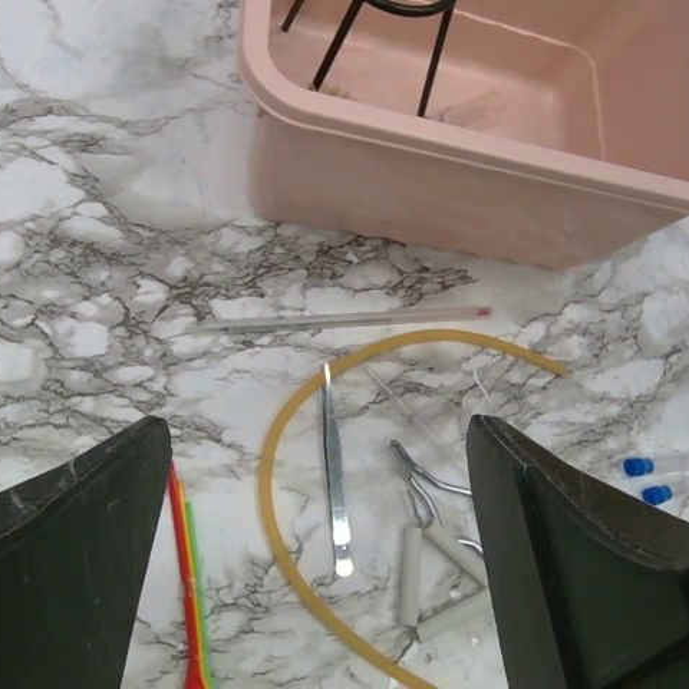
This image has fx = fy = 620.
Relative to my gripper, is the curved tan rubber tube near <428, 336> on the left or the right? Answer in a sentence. Aligning the TCP with the curved tan rubber tube near <428, 336> requires a shift to the right.
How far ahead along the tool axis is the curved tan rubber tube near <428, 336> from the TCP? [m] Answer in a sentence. For the fingertips to be even with the curved tan rubber tube near <428, 336>, the arm must advance 0.190m.
